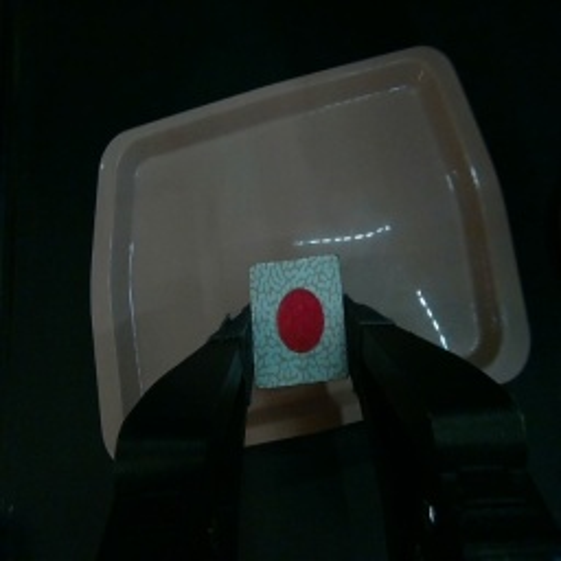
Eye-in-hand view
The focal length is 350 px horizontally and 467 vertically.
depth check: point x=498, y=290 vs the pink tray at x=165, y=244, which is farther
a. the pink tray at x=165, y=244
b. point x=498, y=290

a.

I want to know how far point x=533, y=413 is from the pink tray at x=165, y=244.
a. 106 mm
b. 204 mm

b.

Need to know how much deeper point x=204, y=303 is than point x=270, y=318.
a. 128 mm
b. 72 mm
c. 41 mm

b.

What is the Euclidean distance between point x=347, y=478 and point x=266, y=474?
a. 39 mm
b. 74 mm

a.

